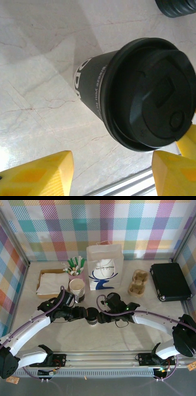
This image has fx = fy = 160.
### How much farther forward along the gripper's axis is the takeout coffee at column 154, row 90 than the fingertips, in centimeters? No need to be exact.
3 centimetres

### Estimate how far the takeout coffee at column 154, row 90 sits to the left or right of the gripper tips. In centimeters, please. No need to be exact.
3 centimetres to the right

### How far vertically does the takeout coffee at column 154, row 90 sit from the gripper's forward line, in the gripper's own frame, in centimeters? No need to be exact.
3 centimetres up

